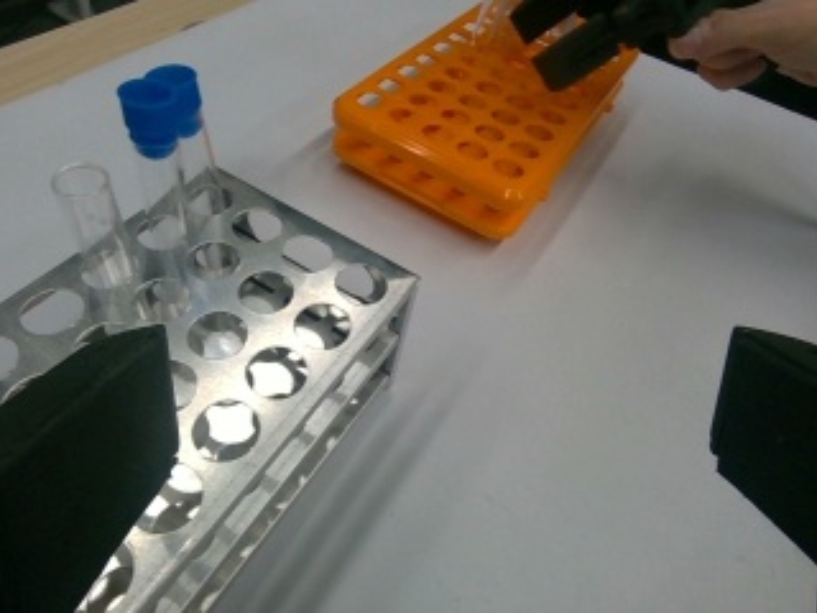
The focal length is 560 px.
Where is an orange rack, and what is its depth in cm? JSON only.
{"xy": [458, 134], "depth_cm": 31.1}
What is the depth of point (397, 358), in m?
0.241
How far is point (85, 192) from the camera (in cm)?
15.9
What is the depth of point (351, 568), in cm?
20.9
